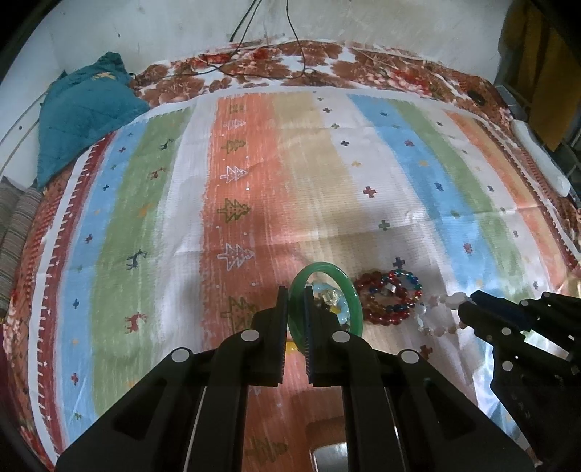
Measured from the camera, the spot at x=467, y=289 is 231 mm away.
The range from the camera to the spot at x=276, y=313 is 94 mm.
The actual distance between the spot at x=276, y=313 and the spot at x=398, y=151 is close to 382 mm.
